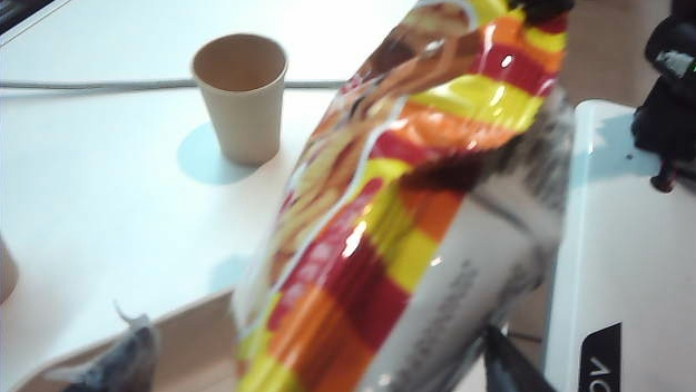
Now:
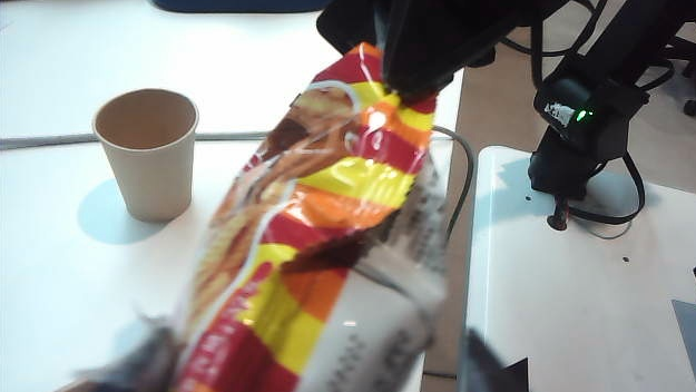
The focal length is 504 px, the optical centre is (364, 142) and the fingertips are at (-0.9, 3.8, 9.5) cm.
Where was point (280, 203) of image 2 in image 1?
[388, 119]
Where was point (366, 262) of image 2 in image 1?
[484, 188]
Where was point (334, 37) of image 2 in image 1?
out of view
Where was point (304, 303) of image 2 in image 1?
[418, 222]
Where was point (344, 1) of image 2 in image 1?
out of view
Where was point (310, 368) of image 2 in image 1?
[422, 287]
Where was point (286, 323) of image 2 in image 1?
[400, 239]
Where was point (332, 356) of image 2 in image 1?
[445, 280]
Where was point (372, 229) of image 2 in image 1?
[492, 153]
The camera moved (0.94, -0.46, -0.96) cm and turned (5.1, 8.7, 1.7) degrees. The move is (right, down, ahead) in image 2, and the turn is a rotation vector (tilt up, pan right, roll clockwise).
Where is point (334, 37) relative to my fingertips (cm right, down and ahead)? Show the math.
Match in image 1: out of view, so can't triangulate
Depth by eye ≈ 21.9 cm
Right of the camera = (x - centre x) * depth / focal length = (334 - 364) * 21.9 / 504 = -1.3 cm
Down from the camera = (y - centre y) * depth / focal length = (37 - 142) * 21.9 / 504 = -4.6 cm
From the fingertips = (right, down, depth) - fingertips = (-1.3, -4.6, 21.9) - (-0.9, 3.8, 9.5) = (-0.4, -8.4, 12.4) cm
Between the fingers? no
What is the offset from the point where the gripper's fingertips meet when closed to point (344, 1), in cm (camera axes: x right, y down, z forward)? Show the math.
Match in image 1: out of view, so can't triangulate
Depth by eye ≈ 21.4 cm
Right of the camera = (x - centre x) * depth / focal length = (344 - 364) * 21.4 / 504 = -0.8 cm
Down from the camera = (y - centre y) * depth / focal length = (1 - 142) * 21.4 / 504 = -6.0 cm
From the fingertips = (right, down, depth) - fingertips = (-0.8, -6.0, 21.4) - (-0.9, 3.8, 9.5) = (0.1, -9.8, 11.9) cm
Between the fingers? no
